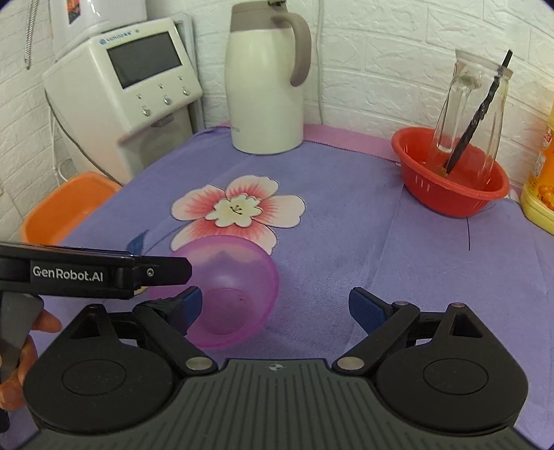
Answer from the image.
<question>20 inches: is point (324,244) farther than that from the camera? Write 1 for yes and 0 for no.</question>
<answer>0</answer>
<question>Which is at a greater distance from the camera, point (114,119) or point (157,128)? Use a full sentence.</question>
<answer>Looking at point (114,119) and point (157,128), the one further back is point (157,128).</answer>
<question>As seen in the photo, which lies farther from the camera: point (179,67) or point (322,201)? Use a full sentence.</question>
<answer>Between point (179,67) and point (322,201), the more distant from the lens is point (179,67).</answer>
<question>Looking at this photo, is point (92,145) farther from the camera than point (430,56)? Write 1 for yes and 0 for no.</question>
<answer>1</answer>
